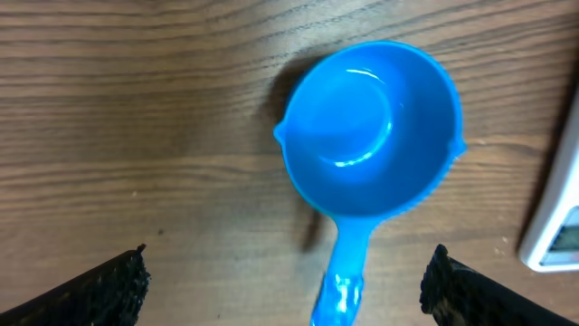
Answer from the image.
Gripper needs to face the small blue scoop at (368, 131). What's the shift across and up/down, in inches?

1.9 inches to the right, 0.4 inches up

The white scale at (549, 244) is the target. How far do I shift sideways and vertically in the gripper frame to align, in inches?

7.4 inches to the right, 2.9 inches down

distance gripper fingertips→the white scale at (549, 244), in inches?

8.7 inches

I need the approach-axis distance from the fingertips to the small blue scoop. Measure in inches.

4.1 inches

